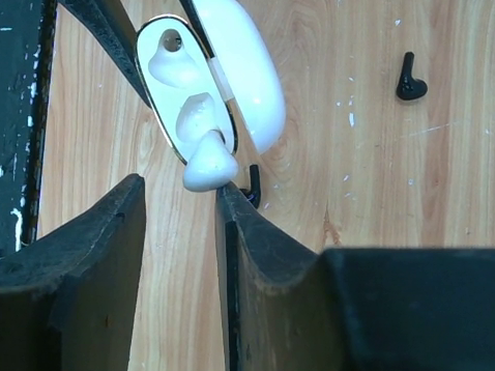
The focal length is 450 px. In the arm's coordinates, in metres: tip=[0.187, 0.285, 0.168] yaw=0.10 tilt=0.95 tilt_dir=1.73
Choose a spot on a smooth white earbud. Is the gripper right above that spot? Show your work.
Smooth white earbud: pixel (211, 165)
Spot straight below the gripper: (178, 188)
Error right in the picture ≈ 0.012 m
Error up in the picture ≈ 0.007 m
Picture right, in the arm's axes = (cos(yaw), sin(yaw)) = (cos(0.10), sin(0.10)) = (0.995, 0.100)
Picture up, in the arm's axes = (-sin(yaw), cos(yaw)) = (-0.100, 0.995)
Move = error right * picture right + error up * picture up = 0.012 * (0.995, 0.100) + 0.007 * (-0.100, 0.995) = (0.011, 0.008) m
New position = tip + move = (0.187, 0.285) + (0.011, 0.008) = (0.198, 0.293) m
Length of the move = sqrt(0.011^2 + 0.008^2) = 0.014 m
Lined up (within 0.02 m)? 0.014 < 0.02, so yes
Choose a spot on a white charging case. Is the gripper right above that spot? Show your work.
White charging case: pixel (214, 89)
Spot straight below the gripper: (178, 188)
Error right in the picture ≈ 0.012 m
Error up in the picture ≈ 0.031 m
Picture right, in the arm's axes = (cos(yaw), sin(yaw)) = (cos(0.10), sin(0.10)) = (0.995, 0.100)
Picture up, in the arm's axes = (-sin(yaw), cos(yaw)) = (-0.100, 0.995)
Move = error right * picture right + error up * picture up = 0.012 * (0.995, 0.100) + 0.031 * (-0.100, 0.995) = (0.009, 0.032) m
New position = tip + move = (0.187, 0.285) + (0.009, 0.032) = (0.196, 0.317) m
Length of the move = sqrt(0.009^2 + 0.032^2) = 0.033 m
Lined up (within 0.02 m)? 0.033 >= 0.02, so no
